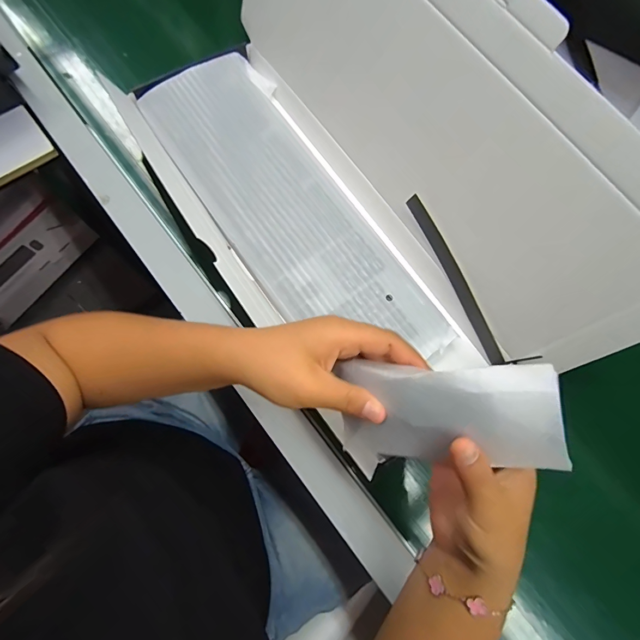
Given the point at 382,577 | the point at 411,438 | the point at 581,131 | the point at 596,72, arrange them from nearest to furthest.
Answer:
the point at 411,438 < the point at 581,131 < the point at 382,577 < the point at 596,72

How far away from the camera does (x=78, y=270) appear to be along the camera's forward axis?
3.542ft

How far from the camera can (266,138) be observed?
448 mm

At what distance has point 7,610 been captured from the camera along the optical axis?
0.147 m

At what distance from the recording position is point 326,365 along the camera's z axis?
245 millimetres

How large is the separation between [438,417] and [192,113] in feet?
1.457

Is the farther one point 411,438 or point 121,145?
point 121,145

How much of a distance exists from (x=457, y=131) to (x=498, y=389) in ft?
1.231

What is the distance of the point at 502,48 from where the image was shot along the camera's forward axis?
285 millimetres

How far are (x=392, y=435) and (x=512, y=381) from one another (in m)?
0.081

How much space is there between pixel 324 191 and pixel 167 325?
0.244 m

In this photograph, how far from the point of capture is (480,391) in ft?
0.669

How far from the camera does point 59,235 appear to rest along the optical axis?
43.38 inches

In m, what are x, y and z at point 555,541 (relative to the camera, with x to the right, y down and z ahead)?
(0.225, 0.212, 0.357)

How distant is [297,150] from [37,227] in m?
1.021

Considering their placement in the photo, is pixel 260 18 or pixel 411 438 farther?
pixel 260 18

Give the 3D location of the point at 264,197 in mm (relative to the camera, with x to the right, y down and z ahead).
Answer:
(-65, -143, 437)

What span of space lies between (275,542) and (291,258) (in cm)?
35.4

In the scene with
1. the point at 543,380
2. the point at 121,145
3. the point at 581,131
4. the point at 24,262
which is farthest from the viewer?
the point at 24,262

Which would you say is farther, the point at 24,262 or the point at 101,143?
the point at 24,262

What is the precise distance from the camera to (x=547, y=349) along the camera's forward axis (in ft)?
1.152

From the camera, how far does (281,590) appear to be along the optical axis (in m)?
0.453

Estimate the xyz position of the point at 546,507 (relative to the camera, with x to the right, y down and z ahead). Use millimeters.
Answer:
(226, 187, 373)
